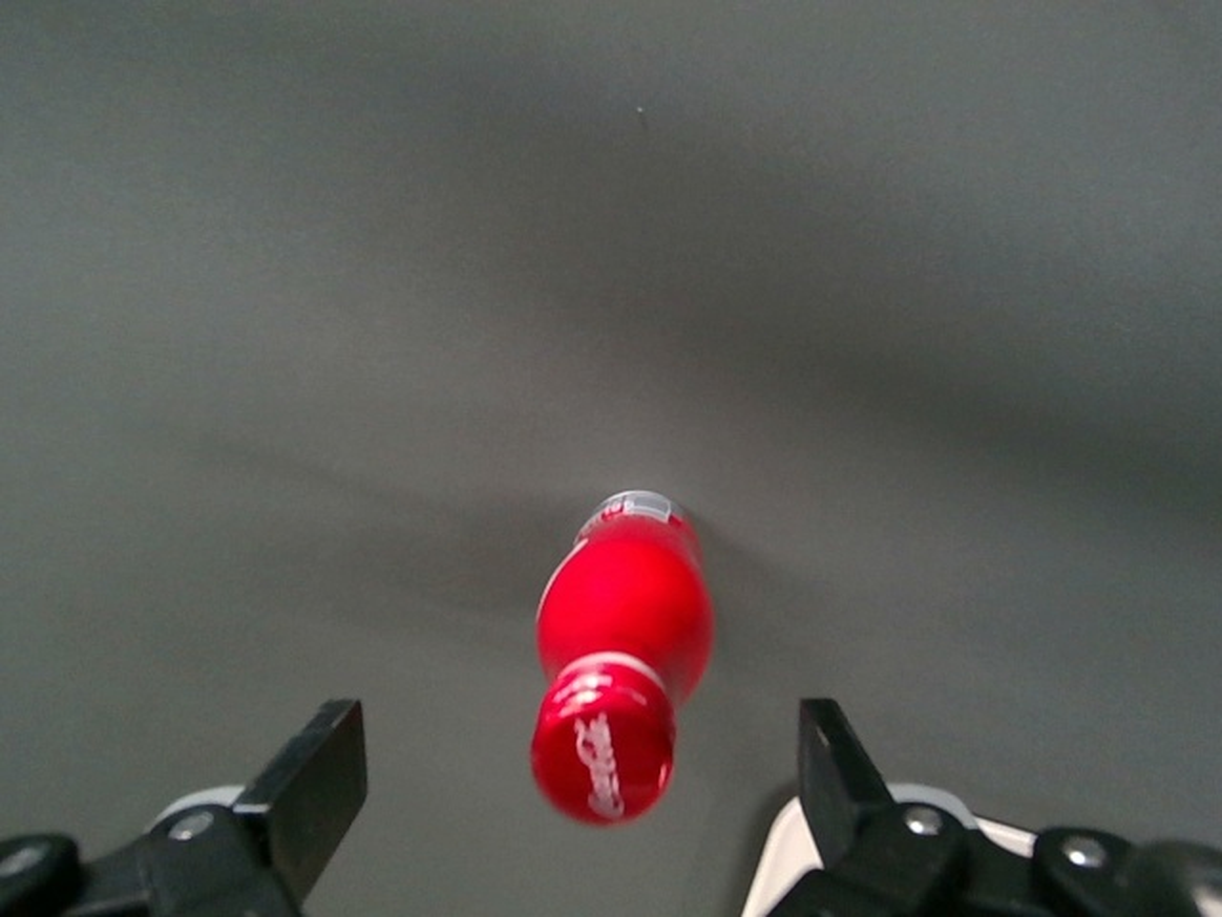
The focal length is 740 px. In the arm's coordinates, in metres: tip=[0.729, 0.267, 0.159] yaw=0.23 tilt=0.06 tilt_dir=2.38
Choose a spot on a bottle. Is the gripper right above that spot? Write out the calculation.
Bottle: pixel (625, 610)
Spot straight below the gripper: (573, 712)
Offset right in the image: about 0.010 m
Offset up in the image: about 0.012 m
Image right, in the arm's axes = (cos(yaw), sin(yaw)) = (cos(0.23), sin(0.23)) = (0.974, 0.228)
Image up, in the arm's axes = (-sin(yaw), cos(yaw)) = (-0.228, 0.974)
Move = offset right * image right + offset up * image up = 0.010 * (0.974, 0.228) + 0.012 * (-0.228, 0.974) = (0.007, 0.014) m
Goal = tip + move = (0.729, 0.267) + (0.007, 0.014) = (0.736, 0.281) m
Length of the move = sqrt(0.007^2 + 0.014^2) = 0.016 m
Lined up (within 0.02 m)? 0.016 < 0.02, so yes
